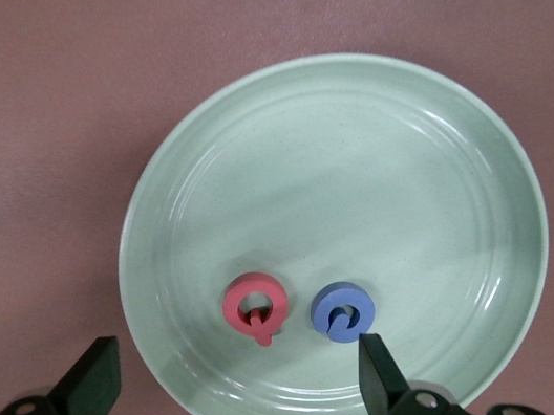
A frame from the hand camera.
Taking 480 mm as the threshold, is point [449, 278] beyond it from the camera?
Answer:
no
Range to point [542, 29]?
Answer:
191 mm
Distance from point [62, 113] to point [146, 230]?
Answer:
68 mm
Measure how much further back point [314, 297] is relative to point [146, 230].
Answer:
30 mm
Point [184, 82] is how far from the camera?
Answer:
186 mm
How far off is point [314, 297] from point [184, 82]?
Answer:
126 mm
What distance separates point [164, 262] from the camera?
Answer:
198 mm
